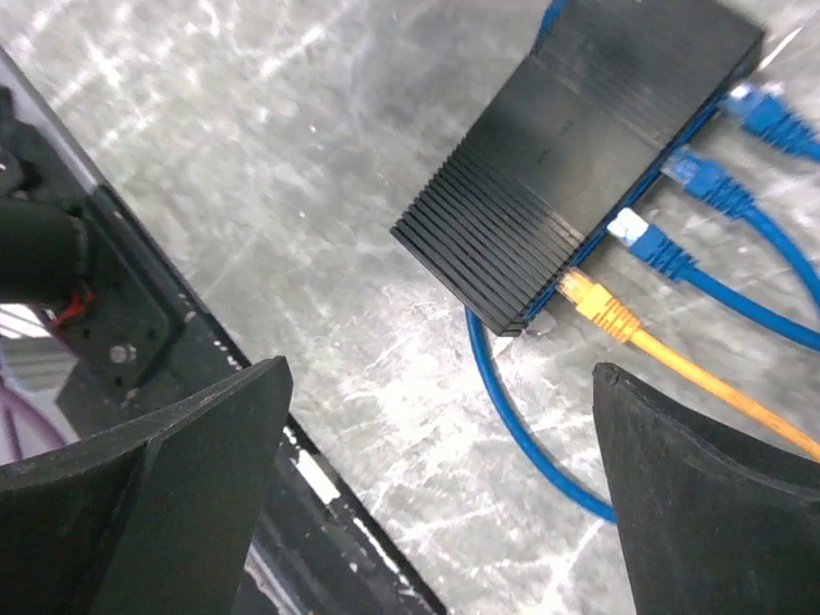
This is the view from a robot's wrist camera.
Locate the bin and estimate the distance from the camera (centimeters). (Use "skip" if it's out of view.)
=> skip
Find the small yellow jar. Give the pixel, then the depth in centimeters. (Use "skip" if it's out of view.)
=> skip
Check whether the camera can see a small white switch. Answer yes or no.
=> No
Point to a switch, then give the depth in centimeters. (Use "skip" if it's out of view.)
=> (570, 155), 20.5 cm
